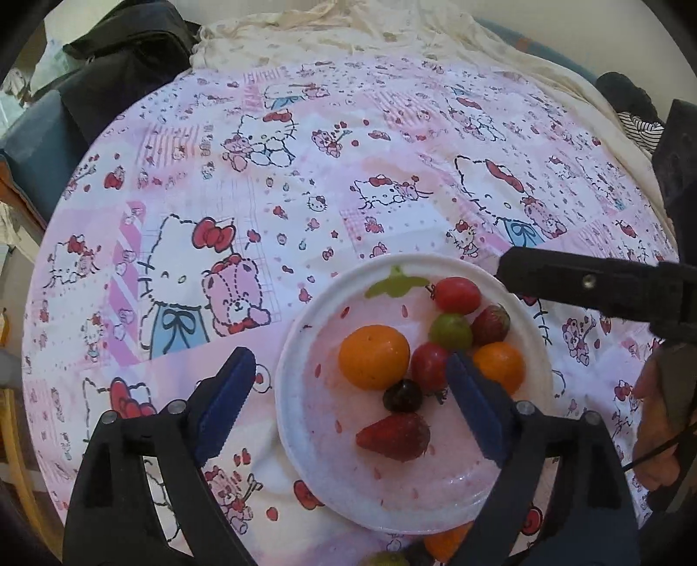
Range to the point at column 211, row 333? about 16.4 centimeters
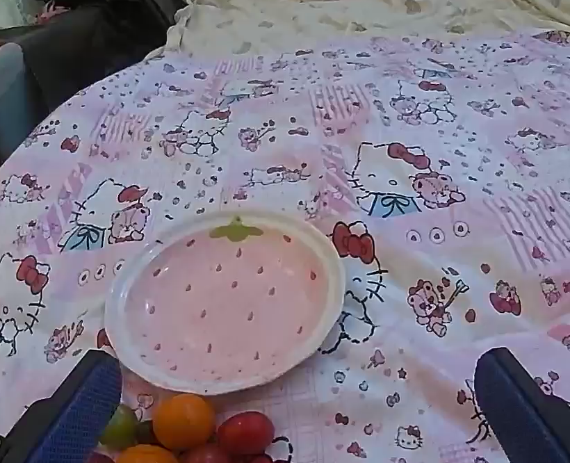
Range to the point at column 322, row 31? about 96.9 centimeters
